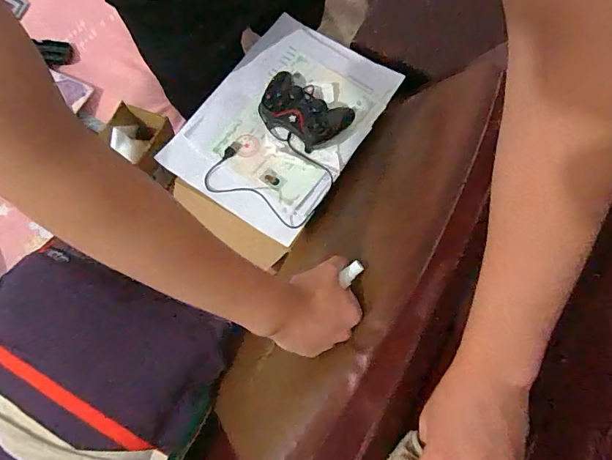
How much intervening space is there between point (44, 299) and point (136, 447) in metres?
0.293

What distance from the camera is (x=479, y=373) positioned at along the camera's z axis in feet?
1.056

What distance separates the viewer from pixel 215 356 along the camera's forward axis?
0.630 m

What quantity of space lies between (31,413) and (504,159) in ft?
2.104

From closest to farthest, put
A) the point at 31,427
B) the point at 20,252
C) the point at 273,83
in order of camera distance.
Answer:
the point at 31,427
the point at 273,83
the point at 20,252

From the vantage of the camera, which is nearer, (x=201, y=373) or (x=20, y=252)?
(x=201, y=373)

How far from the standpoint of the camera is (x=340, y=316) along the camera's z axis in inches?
17.65

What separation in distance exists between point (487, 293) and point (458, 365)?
0.228ft

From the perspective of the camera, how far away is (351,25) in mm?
1552

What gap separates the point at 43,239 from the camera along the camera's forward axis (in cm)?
82.8

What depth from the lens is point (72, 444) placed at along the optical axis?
531 mm

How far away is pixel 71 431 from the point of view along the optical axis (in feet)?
1.766

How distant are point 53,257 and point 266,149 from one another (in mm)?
427

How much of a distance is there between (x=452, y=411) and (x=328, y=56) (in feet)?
2.036

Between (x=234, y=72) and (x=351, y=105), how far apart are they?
21.4 centimetres

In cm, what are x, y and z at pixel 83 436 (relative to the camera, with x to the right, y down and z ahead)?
(-29.5, 27.4, 53.9)

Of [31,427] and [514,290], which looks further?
[31,427]

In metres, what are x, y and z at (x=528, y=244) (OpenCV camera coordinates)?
(0.157, 0.010, 0.286)

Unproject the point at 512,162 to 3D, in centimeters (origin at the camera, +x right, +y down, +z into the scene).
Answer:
(14.4, -4.7, 28.3)

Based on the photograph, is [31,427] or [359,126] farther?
[359,126]

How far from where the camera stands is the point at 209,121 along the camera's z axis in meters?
0.688

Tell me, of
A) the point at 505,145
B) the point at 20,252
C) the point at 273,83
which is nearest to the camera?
the point at 505,145

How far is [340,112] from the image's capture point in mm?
660
